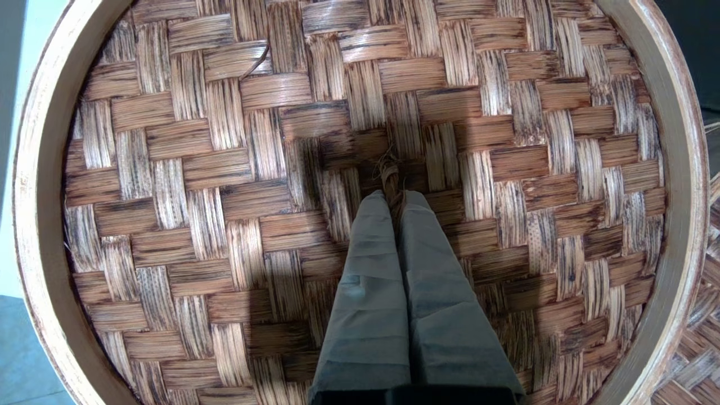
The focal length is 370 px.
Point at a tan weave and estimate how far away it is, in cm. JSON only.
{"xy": [253, 97], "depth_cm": 13.0}
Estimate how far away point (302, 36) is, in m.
0.129
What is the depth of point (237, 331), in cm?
14.0
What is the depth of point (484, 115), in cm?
13.8
